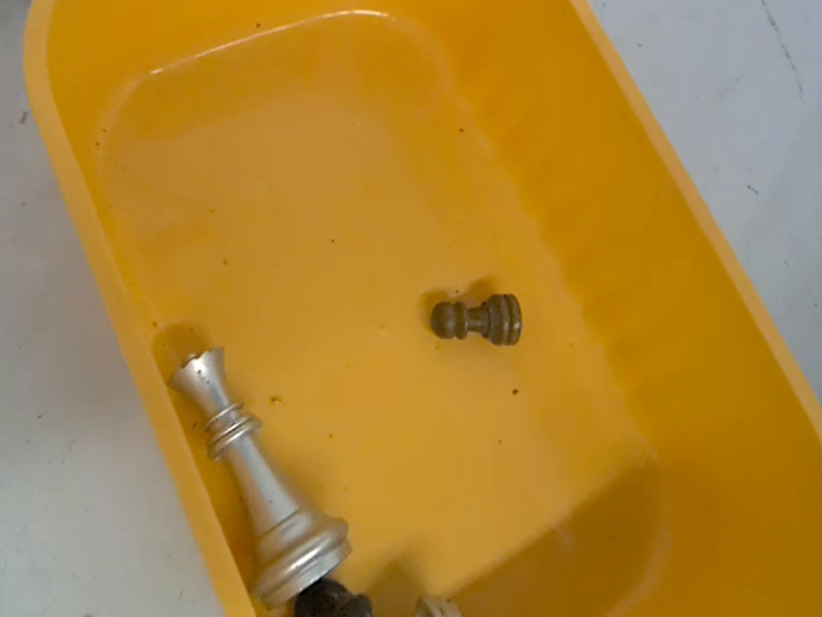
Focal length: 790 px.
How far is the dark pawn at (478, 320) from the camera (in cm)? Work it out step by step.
Actual span ≈ 2.9 cm
Edge pixels: (429, 320), (521, 320)
Span in pixels = 521 - 429 = 92 px
Depth = focal length * actual span / span in pixels = 790 * 2.9 / 92 = 24.9 cm
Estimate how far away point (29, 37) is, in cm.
19.4
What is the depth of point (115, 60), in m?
0.250
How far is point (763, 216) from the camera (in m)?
0.311
